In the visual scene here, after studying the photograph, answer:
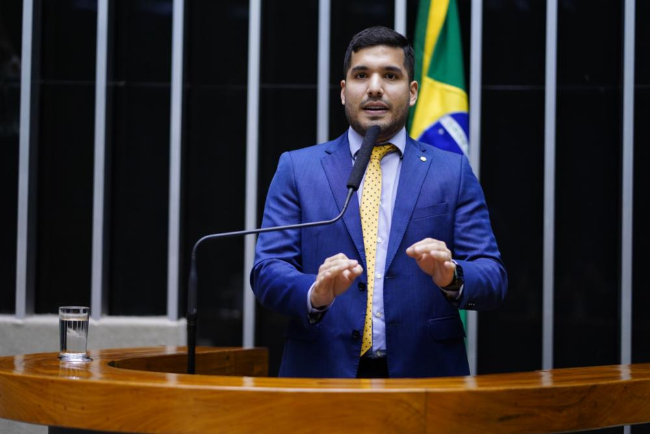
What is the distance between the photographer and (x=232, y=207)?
8609 millimetres

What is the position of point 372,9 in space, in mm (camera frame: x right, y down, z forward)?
(264, -1144, 8625)

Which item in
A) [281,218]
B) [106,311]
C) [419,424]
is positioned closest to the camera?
[419,424]

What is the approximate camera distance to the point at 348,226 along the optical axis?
4414mm

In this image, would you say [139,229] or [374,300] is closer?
[374,300]

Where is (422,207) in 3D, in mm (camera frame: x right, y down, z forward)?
(282, -26, 4500)

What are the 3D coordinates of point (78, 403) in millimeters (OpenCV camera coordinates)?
(-509, 385, 3229)

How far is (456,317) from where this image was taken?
452 centimetres

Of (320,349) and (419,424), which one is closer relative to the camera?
(419,424)

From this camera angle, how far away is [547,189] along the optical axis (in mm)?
8172

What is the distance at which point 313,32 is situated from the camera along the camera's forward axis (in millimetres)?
8648

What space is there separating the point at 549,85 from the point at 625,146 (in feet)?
1.65

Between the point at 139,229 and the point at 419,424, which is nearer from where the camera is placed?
the point at 419,424

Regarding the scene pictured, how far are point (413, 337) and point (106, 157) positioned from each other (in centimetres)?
439

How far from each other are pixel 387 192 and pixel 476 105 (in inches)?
145

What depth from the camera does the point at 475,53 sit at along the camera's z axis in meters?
8.21

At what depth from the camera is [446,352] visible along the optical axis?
441 cm

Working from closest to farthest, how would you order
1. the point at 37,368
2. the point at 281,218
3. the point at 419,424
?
the point at 419,424 < the point at 37,368 < the point at 281,218

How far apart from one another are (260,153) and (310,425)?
18.6 feet

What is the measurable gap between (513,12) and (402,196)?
171 inches

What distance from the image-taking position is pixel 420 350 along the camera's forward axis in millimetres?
4328

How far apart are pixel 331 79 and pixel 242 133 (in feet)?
1.87

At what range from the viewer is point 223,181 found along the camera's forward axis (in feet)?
28.3
